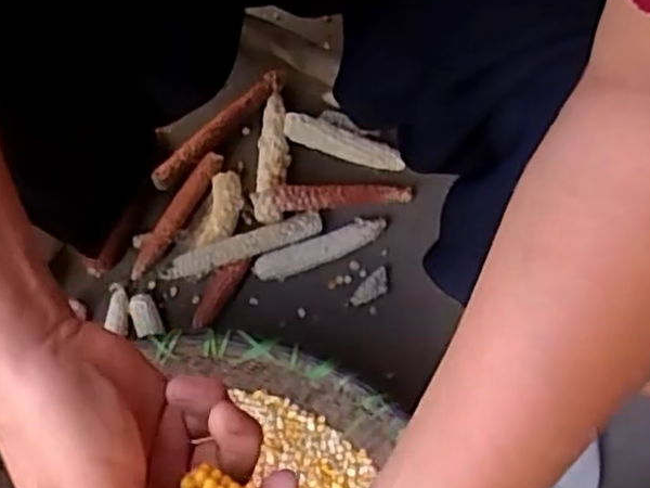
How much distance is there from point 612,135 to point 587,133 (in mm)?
13

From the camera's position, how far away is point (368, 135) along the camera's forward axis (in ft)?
2.728

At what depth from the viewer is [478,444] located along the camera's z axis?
0.890 ft

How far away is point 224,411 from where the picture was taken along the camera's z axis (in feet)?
0.954

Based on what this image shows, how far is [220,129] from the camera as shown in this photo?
2.757 ft

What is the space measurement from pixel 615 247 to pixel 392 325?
21.29 inches

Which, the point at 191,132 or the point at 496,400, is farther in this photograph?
the point at 191,132

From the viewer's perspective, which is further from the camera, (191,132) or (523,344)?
(191,132)

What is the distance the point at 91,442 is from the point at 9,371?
39mm

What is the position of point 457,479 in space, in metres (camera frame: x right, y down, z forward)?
(0.047, 0.083, 0.267)

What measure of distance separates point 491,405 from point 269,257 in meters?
0.537

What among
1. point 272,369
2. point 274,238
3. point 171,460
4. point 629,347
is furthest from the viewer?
point 274,238

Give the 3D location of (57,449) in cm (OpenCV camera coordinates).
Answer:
(-9.1, 7.0, 25.7)

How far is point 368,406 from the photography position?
66.7 cm

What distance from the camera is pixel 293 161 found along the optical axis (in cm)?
83.2

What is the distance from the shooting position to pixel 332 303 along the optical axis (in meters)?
0.817

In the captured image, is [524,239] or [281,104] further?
[281,104]

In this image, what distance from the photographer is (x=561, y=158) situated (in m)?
0.303

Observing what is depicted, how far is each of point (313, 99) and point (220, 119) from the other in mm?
106

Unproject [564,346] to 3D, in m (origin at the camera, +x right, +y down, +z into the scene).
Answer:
(0.086, 0.037, 0.274)

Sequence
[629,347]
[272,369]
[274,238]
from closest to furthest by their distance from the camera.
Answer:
[629,347], [272,369], [274,238]

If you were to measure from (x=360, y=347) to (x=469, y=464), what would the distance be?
537 millimetres

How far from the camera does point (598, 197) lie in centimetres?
28.0
